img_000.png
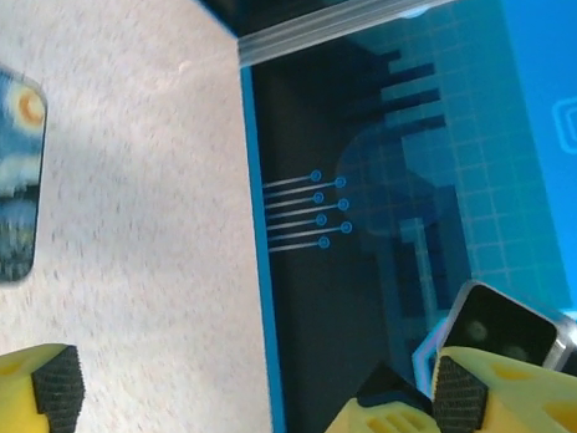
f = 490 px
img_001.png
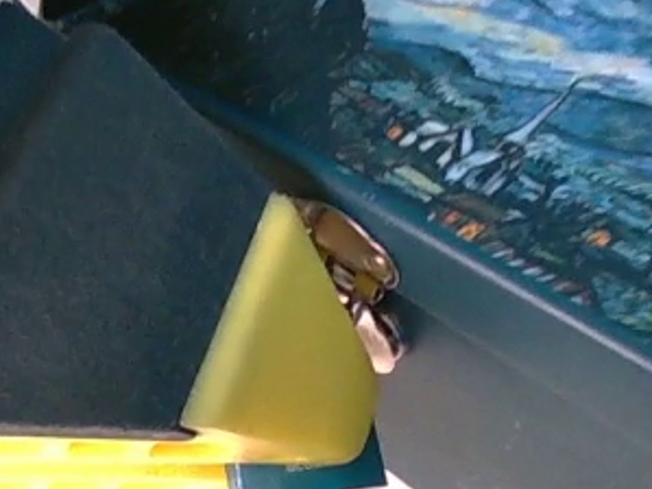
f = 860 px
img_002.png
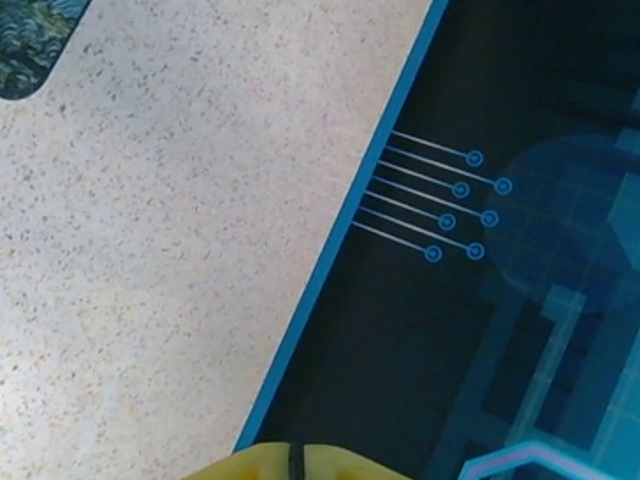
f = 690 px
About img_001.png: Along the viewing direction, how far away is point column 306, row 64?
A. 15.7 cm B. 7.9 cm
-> A.
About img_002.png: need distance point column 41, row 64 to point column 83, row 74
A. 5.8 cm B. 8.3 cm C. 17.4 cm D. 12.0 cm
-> D.
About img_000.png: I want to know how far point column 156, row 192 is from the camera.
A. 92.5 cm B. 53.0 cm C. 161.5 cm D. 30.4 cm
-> B.
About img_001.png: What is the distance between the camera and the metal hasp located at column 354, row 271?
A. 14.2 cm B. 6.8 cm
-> A.
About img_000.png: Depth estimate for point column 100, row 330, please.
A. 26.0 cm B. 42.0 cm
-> B.
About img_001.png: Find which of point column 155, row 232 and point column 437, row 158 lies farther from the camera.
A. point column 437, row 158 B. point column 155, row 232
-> A.
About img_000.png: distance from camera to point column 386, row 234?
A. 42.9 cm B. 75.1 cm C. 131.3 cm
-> B.
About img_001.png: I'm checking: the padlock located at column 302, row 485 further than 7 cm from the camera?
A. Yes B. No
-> A.
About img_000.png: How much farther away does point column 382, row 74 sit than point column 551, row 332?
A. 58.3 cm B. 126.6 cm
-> A.
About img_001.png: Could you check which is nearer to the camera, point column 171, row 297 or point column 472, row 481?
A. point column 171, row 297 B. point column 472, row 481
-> A.
